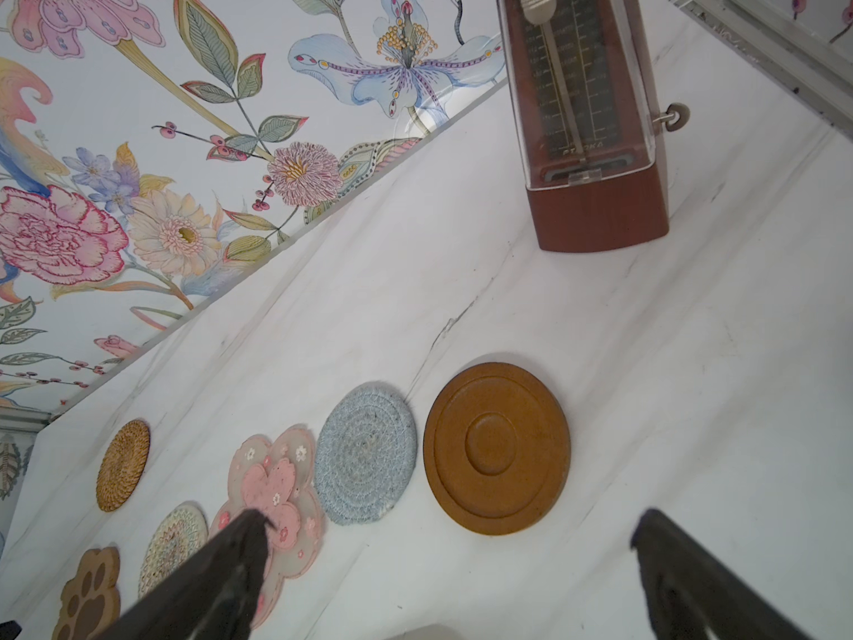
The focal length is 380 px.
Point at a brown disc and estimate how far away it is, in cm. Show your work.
Location: (496, 434)
Endpoints: (423, 448), (570, 448)
Apparent size = 570 - 423 = 147 px
True size ~ 10.7 cm
Distance from the camera = focal length * true size / apparent size = 380 * 10.7 / 147 = 27.7 cm
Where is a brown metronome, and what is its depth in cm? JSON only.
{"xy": [578, 59], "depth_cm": 19.0}
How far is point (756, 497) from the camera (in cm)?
19.7
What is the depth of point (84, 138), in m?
0.391
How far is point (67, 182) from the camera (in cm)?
41.9
